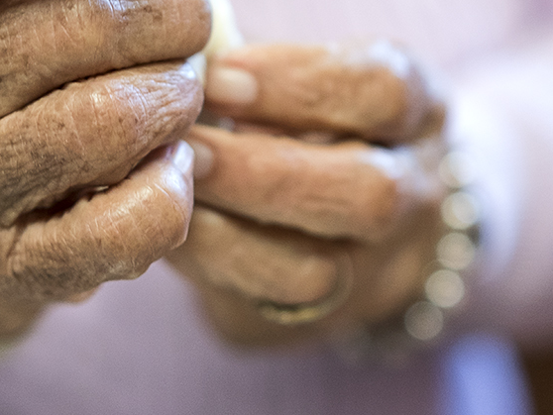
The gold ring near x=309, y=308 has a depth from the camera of 26 centimetres.
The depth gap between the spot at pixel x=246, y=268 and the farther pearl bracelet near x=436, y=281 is 6 centimetres.
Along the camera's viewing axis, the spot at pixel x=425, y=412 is 36 centimetres out.
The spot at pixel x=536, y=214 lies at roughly 34 centimetres from the camera.
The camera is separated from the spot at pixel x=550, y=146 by 34 centimetres.
